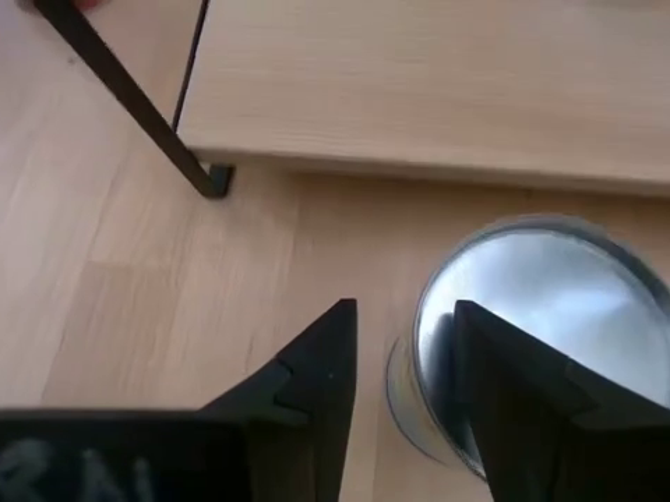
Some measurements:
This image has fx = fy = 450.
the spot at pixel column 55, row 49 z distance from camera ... 261mm
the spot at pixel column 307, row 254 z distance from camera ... 216mm
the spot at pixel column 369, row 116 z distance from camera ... 191mm
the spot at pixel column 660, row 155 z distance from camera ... 182mm
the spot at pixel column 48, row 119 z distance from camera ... 245mm
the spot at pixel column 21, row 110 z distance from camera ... 247mm
